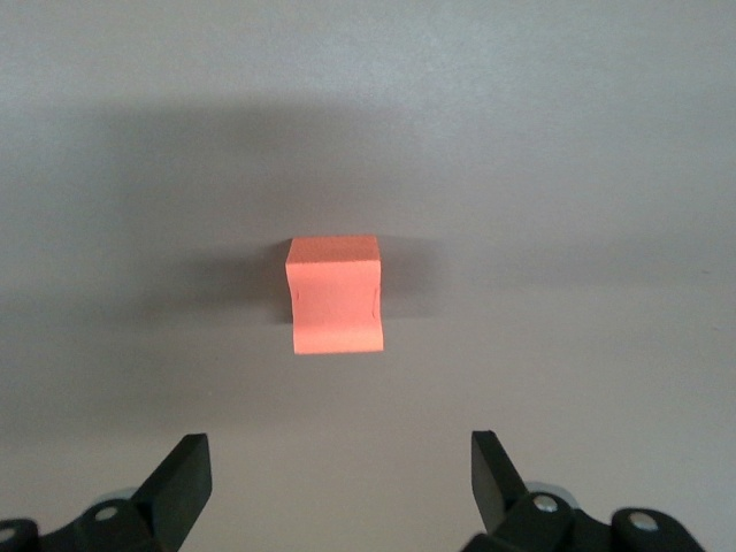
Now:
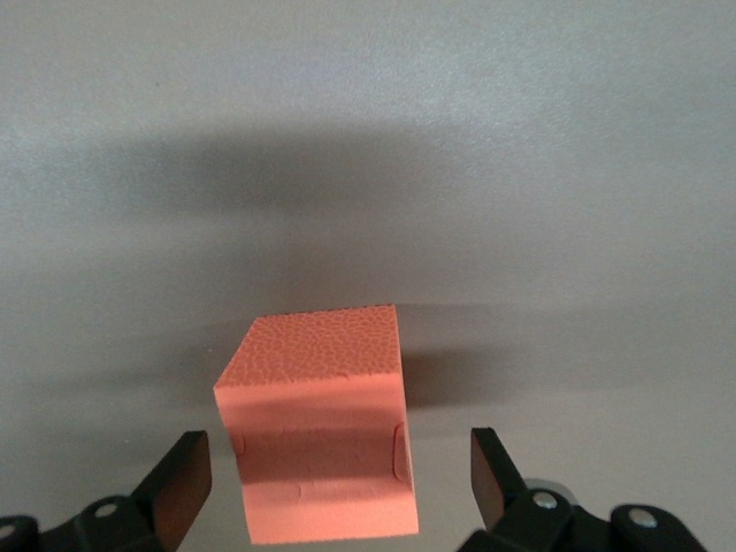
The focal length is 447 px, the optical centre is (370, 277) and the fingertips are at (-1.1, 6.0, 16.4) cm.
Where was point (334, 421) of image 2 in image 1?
[344, 283]
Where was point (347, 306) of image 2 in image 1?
[346, 234]
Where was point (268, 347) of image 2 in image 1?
[307, 250]
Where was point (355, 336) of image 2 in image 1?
[355, 247]
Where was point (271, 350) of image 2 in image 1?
[310, 251]
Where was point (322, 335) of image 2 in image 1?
[336, 246]
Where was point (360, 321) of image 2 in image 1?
[356, 241]
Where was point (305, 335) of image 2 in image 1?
[326, 246]
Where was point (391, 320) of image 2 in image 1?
[374, 241]
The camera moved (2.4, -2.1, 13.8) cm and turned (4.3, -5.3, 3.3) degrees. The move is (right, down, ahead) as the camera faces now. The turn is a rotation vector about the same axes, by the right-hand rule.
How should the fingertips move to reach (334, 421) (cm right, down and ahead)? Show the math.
Same point in image 1: (344, 283)
Lens distortion: small
Without the rotation = (344, 283) rotated by (-4.3, 5.3, -3.3) degrees = (387, 317)
Shift in y = 317 - 421 = -104 px
Pixels from centre = 317 - 277 = 40 px
Depth = (focal length × move down - pixels from centre × move ahead) / shift = (447 × (-2.1) - 40 × 13.8) / (-104) = (-938.7 - 552) / (-104) = -1490.7 / (-104) = 14.3 cm
Right of the camera = (x - centre x) × depth / focal length = (334 - 370) × 14.3 / 447 = -1.2 cm
Down from the camera = (y - centre y) × depth / focal length = (421 - 277) × 14.3 / 447 = 4.6 cm
From the fingertips = (right, down, depth) - fingertips = (-1.2, 4.6, 14.3) - (-1.1, 6.0, 16.4) = (-0.1, -1.4, -2.1) cm
Would the fingertips close on that exact spot? maybe
